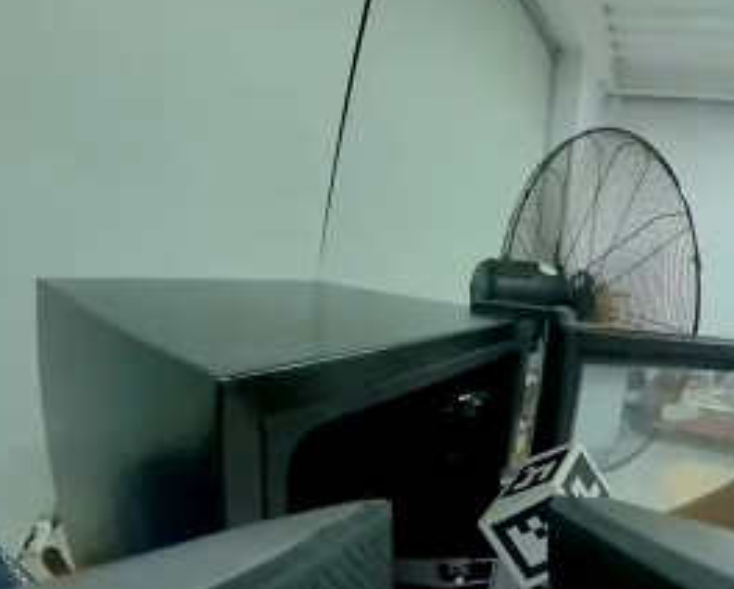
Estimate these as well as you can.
Give an estimate of the distance between the spot at [201, 15] and the spot at [279, 240]. Answer in cm. A rough figure will do.
Answer: 52
Could you check if the spot at [713, 382] is closer to the camera than 20cm? (yes/no)
Answer: no
Between the spot at [176, 512] and the spot at [396, 212], which is further from where the shot was taken?
Answer: spot at [396, 212]
Work out how far the spot at [551, 270] is from the camera's viewpoint. Answer in cm. A rough figure will do.
Answer: 79
I need to know which is nearer the camera, the spot at [201, 15] or the spot at [693, 90].
Answer: spot at [201, 15]
For this image, determine the depth of the spot at [279, 240]. Answer in cm. A rough figure will do.
Answer: 103
How far apart are the spot at [176, 512] and the spot at [551, 270] in real space, point to point, in cm? A rough figure will do.
Answer: 78
What is the distance between the spot at [693, 90] and the spot at [713, 382], measured point to point, in cm? A rough figure will do.
Answer: 351
